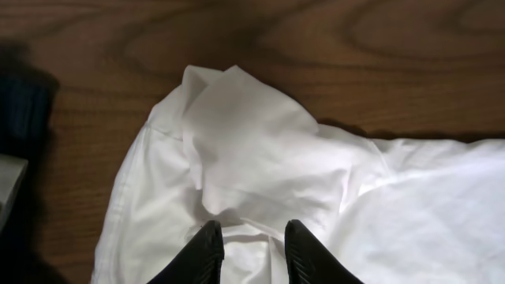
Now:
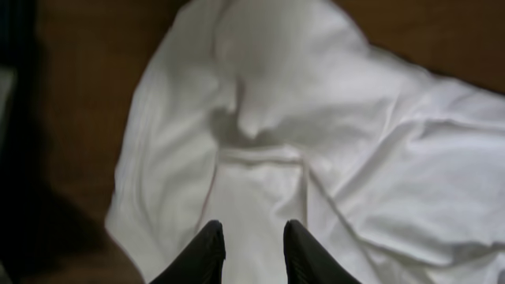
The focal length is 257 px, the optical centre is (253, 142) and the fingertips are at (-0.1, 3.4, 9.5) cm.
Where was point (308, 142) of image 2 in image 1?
[269, 217]
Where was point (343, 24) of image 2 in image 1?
[294, 108]
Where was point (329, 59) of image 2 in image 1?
[283, 138]
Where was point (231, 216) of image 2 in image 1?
out of view
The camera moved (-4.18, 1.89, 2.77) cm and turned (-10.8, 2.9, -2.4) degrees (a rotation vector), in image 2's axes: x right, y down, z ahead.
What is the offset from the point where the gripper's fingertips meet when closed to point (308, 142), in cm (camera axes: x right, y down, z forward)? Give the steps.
Same point in image 1: (269, 217)
Lens distortion: small
Corrected for the turn = (269, 217) rotated by (10.8, -2.9, 2.4) degrees = (254, 167)
Shift in x = 254 − 308 = -54 px
Pixels from centre = 254 − 253 = 1 px
Depth = (focal length × move right − pixels from centre × move ahead) ÷ shift = (257 × (-4.18) − 1 × 2.77) ÷ (-54) = (-1074.26 − 2.77) ÷ (-54) = -1077.03 ÷ (-54) = 19.9 cm
Right of the camera = (x − centre x) × depth ÷ focal length = (308 − 253) × 19.9 ÷ 257 = 4.3 cm
Down from the camera = (y − centre y) × depth ÷ focal length = (142 − 142) × 19.9 ÷ 257 = 0.0 cm
From the fingertips = (right, down, depth) − fingertips = (4.3, 0.0, 19.9) − (-0.1, 3.4, 9.5) = (4.4, -3.4, 10.4) cm
Between the fingers? no
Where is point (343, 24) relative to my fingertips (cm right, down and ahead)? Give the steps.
Same point in image 1: (294, 108)
Lens distortion: small
Corrected for the turn = (294, 108) rotated by (10.8, -2.9, 2.4) degrees = (285, 59)
Shift in x = 285 − 343 = -58 px
Pixels from centre = 285 − 253 = 32 px
Depth = (focal length × move right − pixels from centre × move ahead) ÷ shift = (257 × (-4.18) − 32 × 2.77) ÷ (-58) = (-1074.26 − 88.64) ÷ (-58) = -1162.9 ÷ (-58) = 20.1 cm
Right of the camera = (x − centre x) × depth ÷ focal length = (343 − 253) × 20.1 ÷ 257 = 7.0 cm
Down from the camera = (y − centre y) × depth ÷ focal length = (24 − 142) × 20.1 ÷ 257 = -9.2 cm
From the fingertips = (right, down, depth) − fingertips = (7.0, -9.2, 20.1) − (-0.1, 3.4, 9.5) = (7.1, -12.6, 10.6) cm
Between the fingers? no
